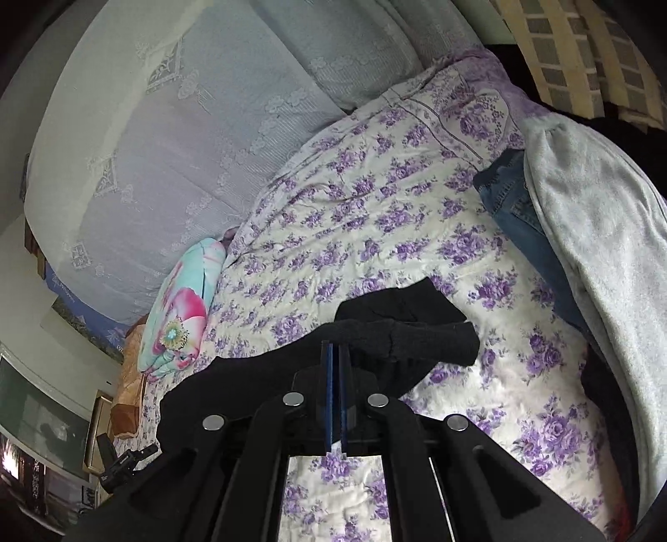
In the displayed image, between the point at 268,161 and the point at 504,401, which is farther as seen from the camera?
the point at 268,161

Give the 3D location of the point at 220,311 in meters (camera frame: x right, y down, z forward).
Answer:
(-0.329, 0.078, 0.685)

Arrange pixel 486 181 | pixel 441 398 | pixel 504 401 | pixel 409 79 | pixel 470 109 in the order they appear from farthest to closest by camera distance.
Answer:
pixel 409 79
pixel 470 109
pixel 486 181
pixel 441 398
pixel 504 401

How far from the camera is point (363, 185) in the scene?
0.524m

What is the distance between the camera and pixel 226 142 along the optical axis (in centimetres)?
58.0

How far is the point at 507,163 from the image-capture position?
0.286m

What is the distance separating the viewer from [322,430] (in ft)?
0.224

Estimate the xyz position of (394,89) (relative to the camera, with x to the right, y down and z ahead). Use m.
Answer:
(0.146, -0.479, 0.483)

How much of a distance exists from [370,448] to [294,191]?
0.593 metres

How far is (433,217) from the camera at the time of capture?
40.2cm

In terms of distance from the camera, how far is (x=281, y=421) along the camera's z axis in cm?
6.7

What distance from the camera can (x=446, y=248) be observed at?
0.348 meters

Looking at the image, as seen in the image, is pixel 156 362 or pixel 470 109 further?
pixel 156 362

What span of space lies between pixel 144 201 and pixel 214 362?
0.617 meters

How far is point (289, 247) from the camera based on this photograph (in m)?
0.597

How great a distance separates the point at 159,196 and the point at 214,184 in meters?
0.221

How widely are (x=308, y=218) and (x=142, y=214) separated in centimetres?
63.9

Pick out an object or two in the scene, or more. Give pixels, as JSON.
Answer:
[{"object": "grey garment", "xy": [596, 234]}, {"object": "pants", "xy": [400, 329]}]
